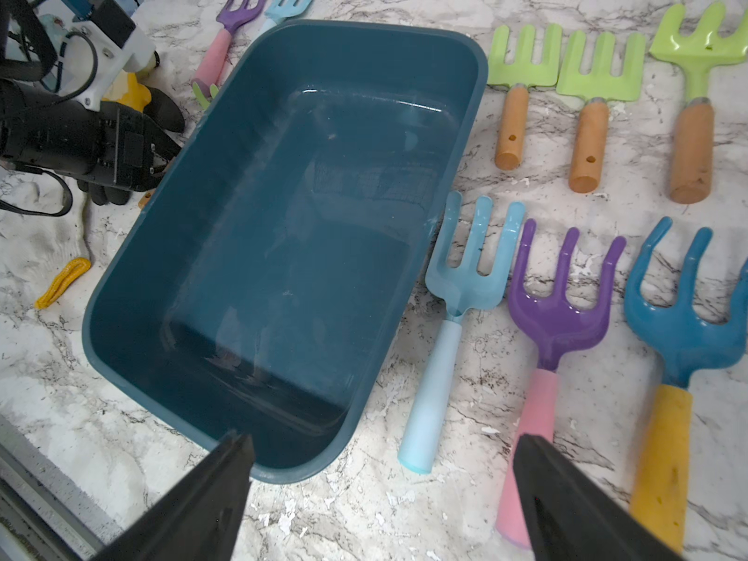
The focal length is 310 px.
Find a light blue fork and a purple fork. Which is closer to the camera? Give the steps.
Light blue fork: at (467, 291), depth ≈ 25.9 cm
Purple fork: at (564, 328), depth ≈ 23.3 cm
Compare the depths: 23.3 < 25.9
Closer to the camera: purple fork
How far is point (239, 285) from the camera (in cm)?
31.3
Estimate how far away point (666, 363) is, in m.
0.212
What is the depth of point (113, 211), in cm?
38.8
